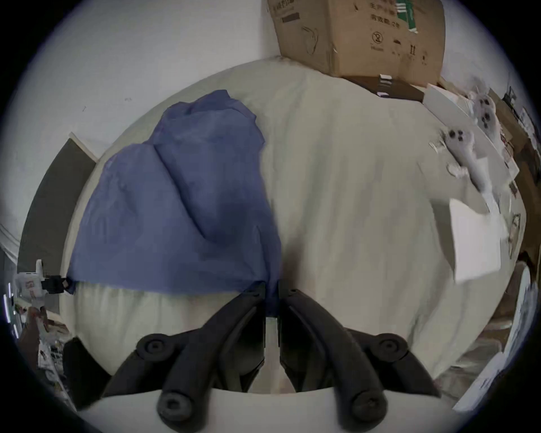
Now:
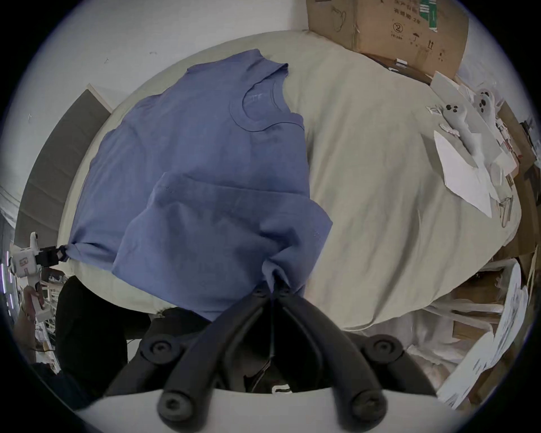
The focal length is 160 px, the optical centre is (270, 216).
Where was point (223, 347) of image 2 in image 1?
on the gripper
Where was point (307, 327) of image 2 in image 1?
on the gripper
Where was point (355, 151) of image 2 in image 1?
[347, 280]
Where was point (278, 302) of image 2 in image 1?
on the gripper
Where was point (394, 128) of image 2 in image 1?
[400, 211]
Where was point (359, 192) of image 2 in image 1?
hidden
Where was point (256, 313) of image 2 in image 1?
on the gripper
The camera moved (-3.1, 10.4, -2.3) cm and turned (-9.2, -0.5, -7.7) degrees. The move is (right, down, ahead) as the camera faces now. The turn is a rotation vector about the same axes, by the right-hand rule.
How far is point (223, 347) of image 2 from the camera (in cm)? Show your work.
Same point in image 1: it moves with the camera, so can't triangulate
Estimated depth ≈ 4.5 cm
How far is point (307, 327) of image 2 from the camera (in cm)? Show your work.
Same point in image 1: it moves with the camera, so can't triangulate
Estimated depth ≈ 5.8 cm
